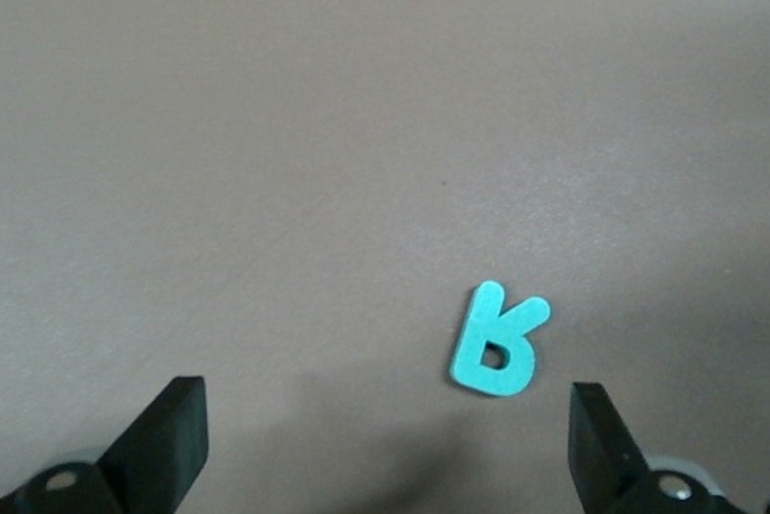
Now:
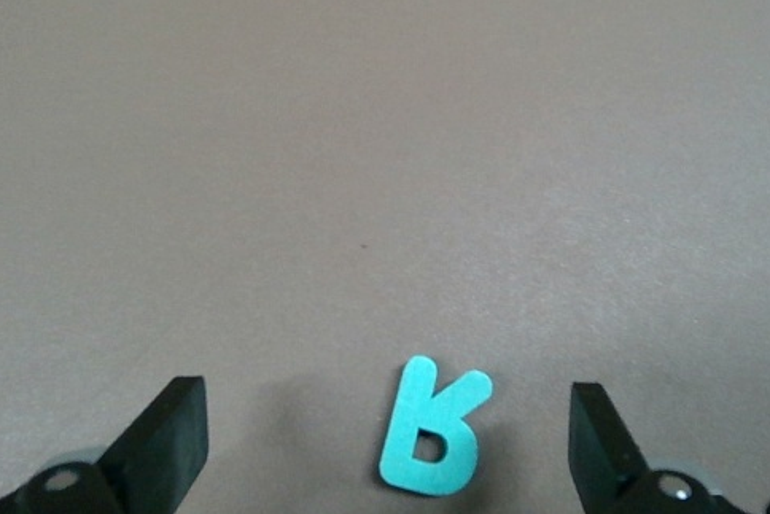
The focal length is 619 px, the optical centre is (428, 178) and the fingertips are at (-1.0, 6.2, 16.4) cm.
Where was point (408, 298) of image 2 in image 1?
[480, 231]
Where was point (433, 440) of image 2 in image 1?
[498, 351]
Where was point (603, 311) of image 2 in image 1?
[648, 255]
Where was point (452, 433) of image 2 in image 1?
[514, 347]
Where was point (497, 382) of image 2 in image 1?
[553, 308]
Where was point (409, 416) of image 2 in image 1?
[479, 330]
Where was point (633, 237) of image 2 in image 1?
[680, 193]
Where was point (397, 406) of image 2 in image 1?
[469, 321]
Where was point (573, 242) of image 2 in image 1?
[626, 193]
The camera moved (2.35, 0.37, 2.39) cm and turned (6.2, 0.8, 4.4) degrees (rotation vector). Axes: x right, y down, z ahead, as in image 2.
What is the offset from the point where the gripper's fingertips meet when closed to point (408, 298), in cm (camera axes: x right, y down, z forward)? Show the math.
Same point in image 1: (480, 231)
Lens distortion: small
With the camera's turn undone = (480, 231) rotated by (-6.2, -0.8, -4.4) degrees = (479, 295)
Parallax in x = 479 - 408 = 71 px
Pixels from centre = 479 - 428 = 51 px
Depth = (focal length * move right - pixels from centre * move ahead) / parallax = (619 * 2.35 - 51 * 2.39) / 71 = (1454.65 - 121.89) / 71 = 1332.76 / 71 = 18.8 cm
Right of the camera = (x - centre x) * depth / focal length = (408 - 428) * 18.8 / 619 = -0.6 cm
Down from the camera = (y - centre y) * depth / focal length = (298 - 178) * 18.8 / 619 = 3.6 cm
From the fingertips = (right, down, depth) - fingertips = (-0.6, 3.6, 18.8) - (-1.0, 6.2, 16.4) = (0.4, -2.6, 2.4) cm
Would closing now pinch that exact spot? no
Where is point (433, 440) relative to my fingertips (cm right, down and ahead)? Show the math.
Same point in image 1: (498, 351)
Lens distortion: small
With the camera's turn undone = (498, 351) rotated by (-6.2, -0.8, -4.4) degrees = (508, 419)
Parallax in x = 508 - 433 = 75 px
Pixels from centre = 508 - 428 = 80 px
Depth = (focal length * move right - pixels from centre * move ahead) / parallax = (619 * 2.35 - 80 * 2.39) / 75 = (1454.65 - 191.2) / 75 = 1263.45 / 75 = 16.8 cm
Right of the camera = (x - centre x) * depth / focal length = (433 - 428) * 16.8 / 619 = 0.1 cm
Down from the camera = (y - centre y) * depth / focal length = (440 - 178) * 16.8 / 619 = 7.1 cm
From the fingertips = (right, down, depth) - fingertips = (0.1, 7.1, 16.8) - (-1.0, 6.2, 16.4) = (1.1, 0.9, 0.4) cm
Would closing now pinch that exact spot? yes
